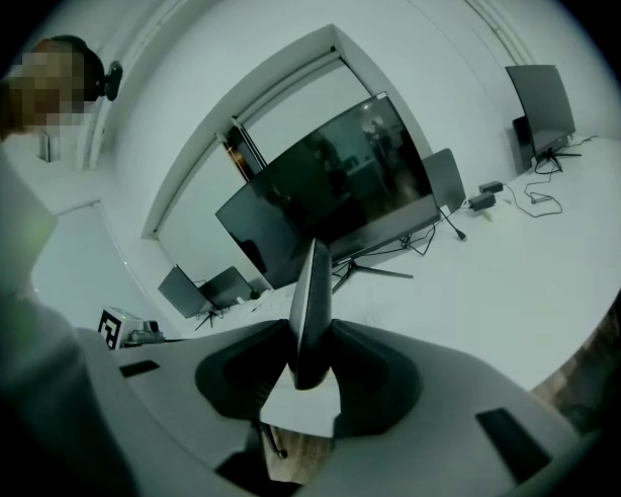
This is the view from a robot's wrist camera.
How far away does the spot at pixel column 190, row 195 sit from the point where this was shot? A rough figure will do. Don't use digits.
nine hundred twenty-five millimetres
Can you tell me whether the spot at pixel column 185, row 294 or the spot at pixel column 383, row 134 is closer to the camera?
the spot at pixel column 383, row 134
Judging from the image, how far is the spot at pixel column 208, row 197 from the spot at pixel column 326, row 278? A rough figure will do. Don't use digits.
one thousand one hundred twenty-two millimetres
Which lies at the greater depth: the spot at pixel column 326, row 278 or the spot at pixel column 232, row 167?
the spot at pixel column 232, row 167
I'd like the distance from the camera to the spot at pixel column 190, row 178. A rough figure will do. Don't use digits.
eight hundred seventy-three millimetres
